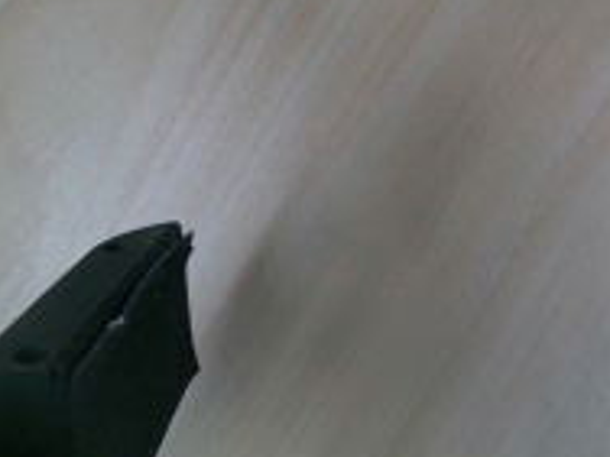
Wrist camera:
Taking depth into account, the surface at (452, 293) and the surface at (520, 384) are 1.0 inches apart.
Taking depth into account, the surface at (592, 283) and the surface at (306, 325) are 2.5 inches apart.
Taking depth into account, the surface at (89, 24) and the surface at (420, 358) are 4.0 inches apart.
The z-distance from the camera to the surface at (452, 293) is 6.1 inches.
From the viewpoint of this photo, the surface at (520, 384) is 6.0 inches away.
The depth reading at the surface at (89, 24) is 6.0 inches.
